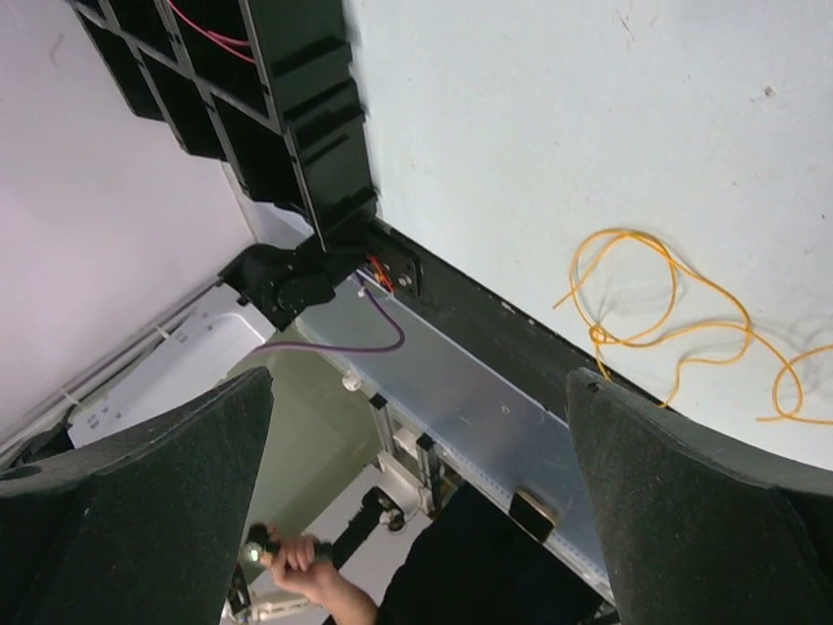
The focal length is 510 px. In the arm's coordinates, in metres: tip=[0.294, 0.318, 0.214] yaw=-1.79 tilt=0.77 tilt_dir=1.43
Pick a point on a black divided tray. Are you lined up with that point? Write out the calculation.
Black divided tray: at (279, 113)
Going straight down, the gripper lands at: (716, 103)
Error right in the image ≈ -0.242 m
Error up in the image ≈ -0.070 m
Image right, in the arm's axes = (cos(yaw), sin(yaw)) = (cos(-1.79), sin(-1.79)) = (-0.217, -0.976)
Image up, in the arm's axes = (-sin(yaw), cos(yaw)) = (0.976, -0.217)
Move = error right × image right + error up × image up = -0.242 × (-0.217, -0.976) + (-0.070) × (0.976, -0.217) = (-0.016, 0.251) m
Goal = tip + move = (0.294, 0.318) + (-0.016, 0.251) = (0.278, 0.569) m
Distance to move = √((-0.016)² + 0.251²) = 0.252 m
Lined up (within 0.02 m)? 0.252 ≥ 0.02, so no
